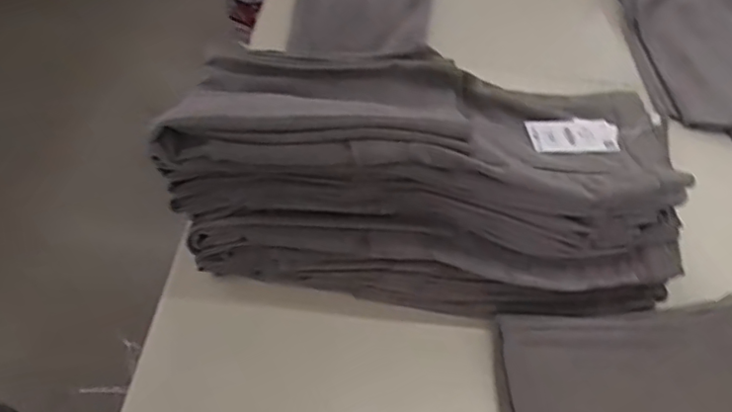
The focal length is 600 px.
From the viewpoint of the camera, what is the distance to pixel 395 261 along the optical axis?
30.03 inches

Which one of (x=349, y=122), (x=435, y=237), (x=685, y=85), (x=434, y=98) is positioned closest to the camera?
(x=349, y=122)

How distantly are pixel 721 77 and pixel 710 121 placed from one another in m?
0.107

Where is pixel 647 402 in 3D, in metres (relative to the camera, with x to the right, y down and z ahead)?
(0.333, 0.233, 0.709)

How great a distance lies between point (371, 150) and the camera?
25.52 inches

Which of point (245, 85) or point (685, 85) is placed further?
point (685, 85)

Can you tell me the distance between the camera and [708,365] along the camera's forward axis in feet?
2.475

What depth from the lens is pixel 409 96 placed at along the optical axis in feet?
2.742

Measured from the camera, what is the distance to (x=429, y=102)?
837 mm

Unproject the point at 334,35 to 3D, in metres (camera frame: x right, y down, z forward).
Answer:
(-0.064, -0.344, 1.197)

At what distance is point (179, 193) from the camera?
0.733 metres

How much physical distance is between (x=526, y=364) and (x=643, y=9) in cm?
97.4

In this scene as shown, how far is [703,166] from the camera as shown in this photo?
3.619 ft

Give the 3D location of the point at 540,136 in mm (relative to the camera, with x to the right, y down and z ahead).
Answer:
(223, -88, 761)

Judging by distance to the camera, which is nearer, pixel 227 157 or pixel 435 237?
pixel 227 157

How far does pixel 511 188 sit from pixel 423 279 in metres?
0.176

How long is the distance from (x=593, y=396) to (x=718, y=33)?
0.903 m

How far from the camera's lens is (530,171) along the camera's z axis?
0.678 meters

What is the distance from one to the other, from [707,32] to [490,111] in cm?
72.2

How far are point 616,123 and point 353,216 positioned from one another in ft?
1.211

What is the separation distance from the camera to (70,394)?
1490mm

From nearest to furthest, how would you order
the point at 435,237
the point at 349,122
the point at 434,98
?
the point at 349,122, the point at 435,237, the point at 434,98

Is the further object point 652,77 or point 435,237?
point 652,77
